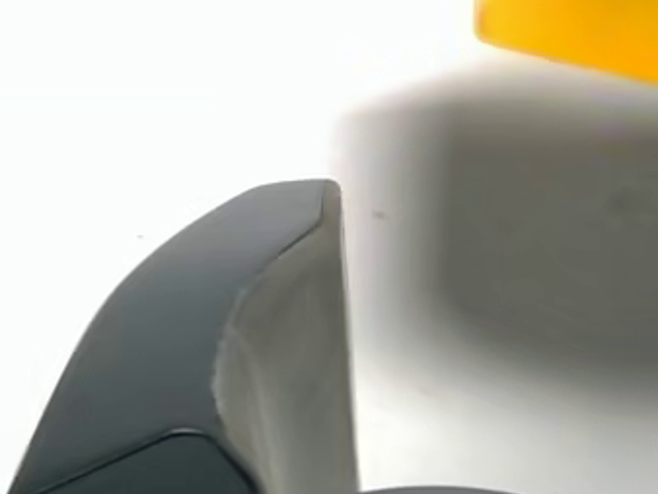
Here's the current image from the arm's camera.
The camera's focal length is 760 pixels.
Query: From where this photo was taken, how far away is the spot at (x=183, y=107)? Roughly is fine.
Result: 205 mm.
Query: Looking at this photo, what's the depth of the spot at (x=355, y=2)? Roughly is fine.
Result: 185 mm.
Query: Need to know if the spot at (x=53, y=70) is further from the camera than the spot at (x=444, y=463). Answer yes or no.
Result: No.
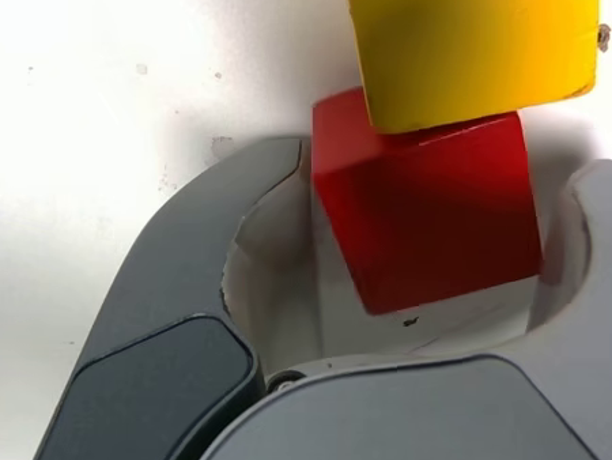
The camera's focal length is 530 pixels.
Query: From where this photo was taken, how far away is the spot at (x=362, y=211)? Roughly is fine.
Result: 108 mm.
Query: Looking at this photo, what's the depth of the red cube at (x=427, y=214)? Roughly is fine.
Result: 108 mm.
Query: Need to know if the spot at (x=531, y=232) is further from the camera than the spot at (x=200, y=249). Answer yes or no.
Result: Yes.
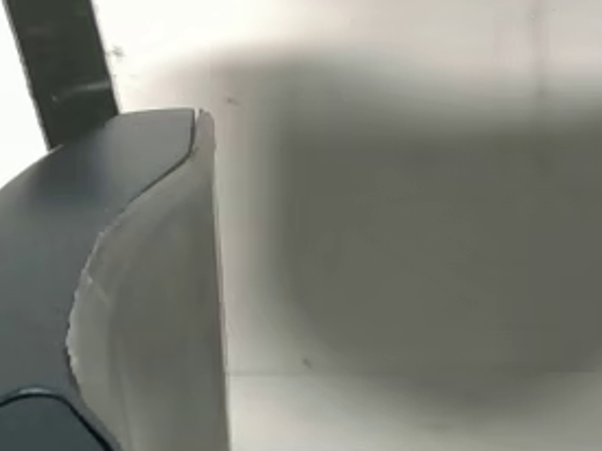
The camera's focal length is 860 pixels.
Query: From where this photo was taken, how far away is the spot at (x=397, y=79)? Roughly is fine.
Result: 185 mm.
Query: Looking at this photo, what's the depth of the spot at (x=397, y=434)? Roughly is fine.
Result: 244 mm.
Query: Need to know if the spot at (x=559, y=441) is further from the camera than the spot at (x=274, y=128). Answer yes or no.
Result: Yes.
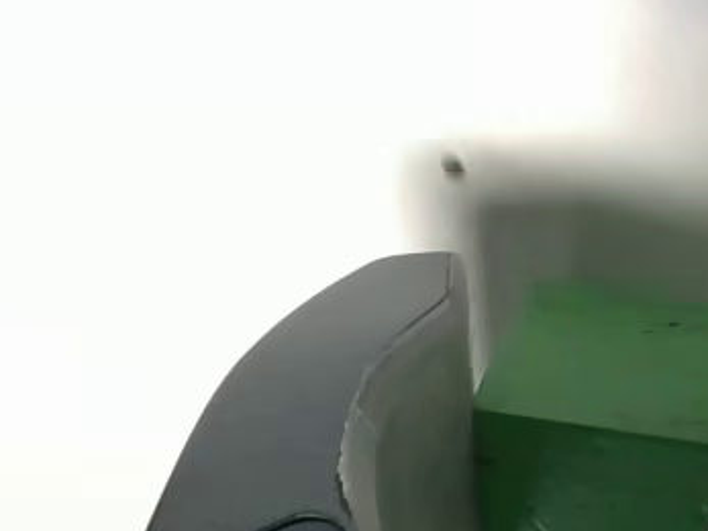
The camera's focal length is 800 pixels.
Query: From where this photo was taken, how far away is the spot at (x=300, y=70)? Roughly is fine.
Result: 164 mm.
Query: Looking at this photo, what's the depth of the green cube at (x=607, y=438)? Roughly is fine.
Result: 105 mm.
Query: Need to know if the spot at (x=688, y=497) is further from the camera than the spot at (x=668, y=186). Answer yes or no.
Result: No.
